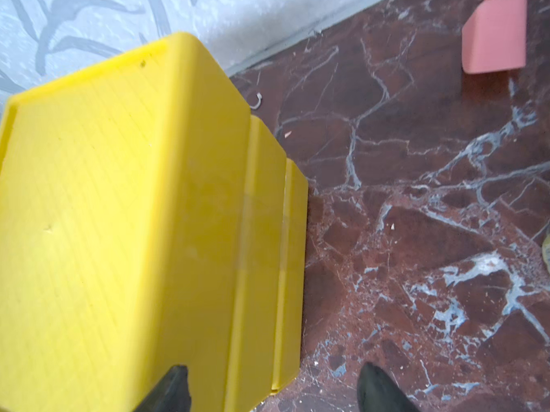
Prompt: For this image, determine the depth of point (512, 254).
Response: 9.8 inches.

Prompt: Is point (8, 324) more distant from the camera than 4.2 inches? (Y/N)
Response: Y.

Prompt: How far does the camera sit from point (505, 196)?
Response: 10.4 inches.

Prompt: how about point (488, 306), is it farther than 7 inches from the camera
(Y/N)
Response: Y.

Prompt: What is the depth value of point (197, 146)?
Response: 5.7 inches.

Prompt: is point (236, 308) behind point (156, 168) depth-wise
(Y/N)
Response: Y.

